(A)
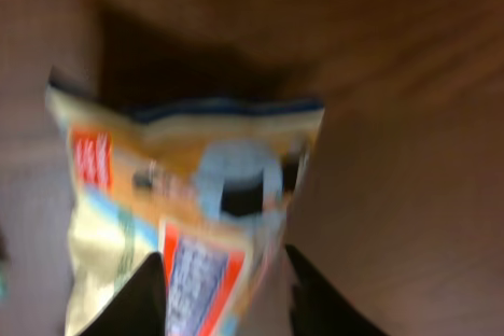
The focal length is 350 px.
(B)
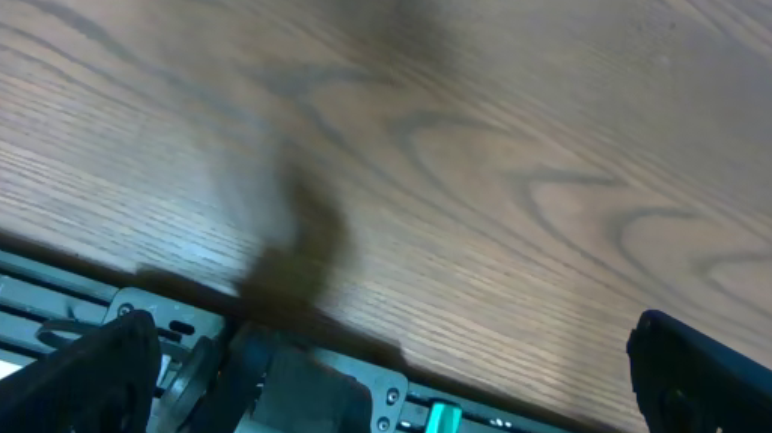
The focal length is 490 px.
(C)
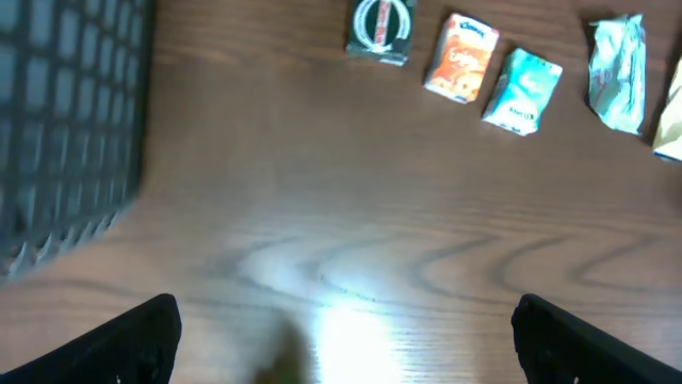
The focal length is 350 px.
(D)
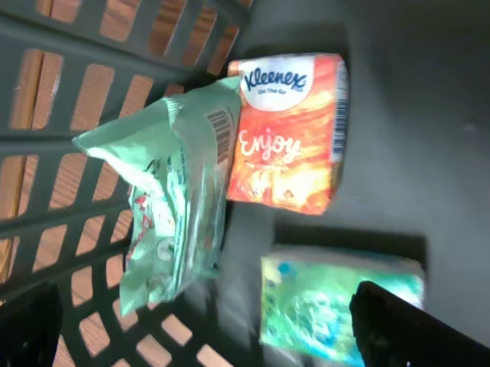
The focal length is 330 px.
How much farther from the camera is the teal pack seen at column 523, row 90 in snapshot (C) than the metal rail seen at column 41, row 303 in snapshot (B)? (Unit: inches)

1.9 inches

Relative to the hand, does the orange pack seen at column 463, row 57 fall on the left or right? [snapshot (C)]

Right

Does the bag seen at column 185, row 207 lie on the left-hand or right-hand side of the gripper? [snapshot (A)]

Left

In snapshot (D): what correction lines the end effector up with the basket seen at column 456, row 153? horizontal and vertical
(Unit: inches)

Right by 4.6 inches, up by 0.7 inches

